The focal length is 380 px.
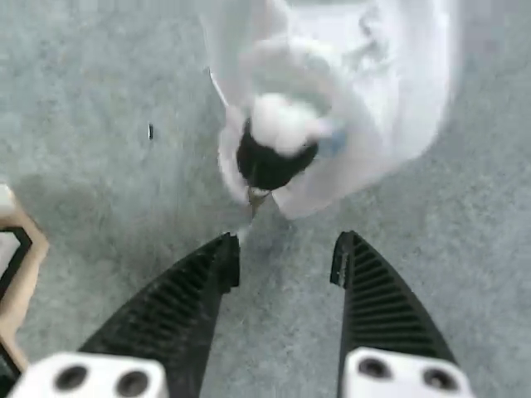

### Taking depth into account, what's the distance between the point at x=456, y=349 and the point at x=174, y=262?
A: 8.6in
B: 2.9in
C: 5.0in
A

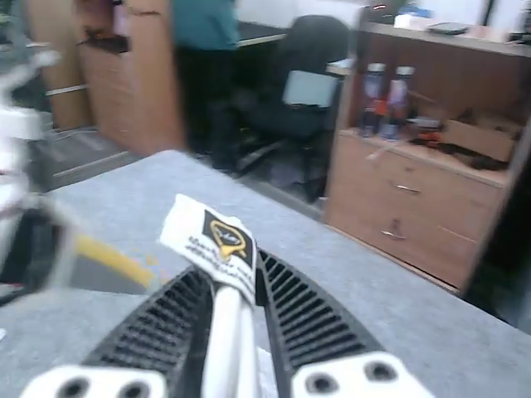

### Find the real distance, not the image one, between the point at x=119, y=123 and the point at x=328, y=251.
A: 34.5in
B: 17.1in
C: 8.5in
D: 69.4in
D

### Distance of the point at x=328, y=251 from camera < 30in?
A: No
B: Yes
B

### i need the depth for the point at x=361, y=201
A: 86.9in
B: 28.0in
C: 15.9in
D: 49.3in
D

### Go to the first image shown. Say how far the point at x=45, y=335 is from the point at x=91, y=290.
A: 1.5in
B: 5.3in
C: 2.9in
A

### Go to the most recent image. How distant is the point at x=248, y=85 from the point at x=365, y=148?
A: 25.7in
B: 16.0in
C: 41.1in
C

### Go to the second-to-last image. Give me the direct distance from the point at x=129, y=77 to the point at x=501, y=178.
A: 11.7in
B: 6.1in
A

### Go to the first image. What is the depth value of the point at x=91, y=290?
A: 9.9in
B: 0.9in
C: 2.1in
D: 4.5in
A

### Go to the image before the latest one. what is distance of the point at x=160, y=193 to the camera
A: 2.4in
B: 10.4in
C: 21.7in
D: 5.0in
B

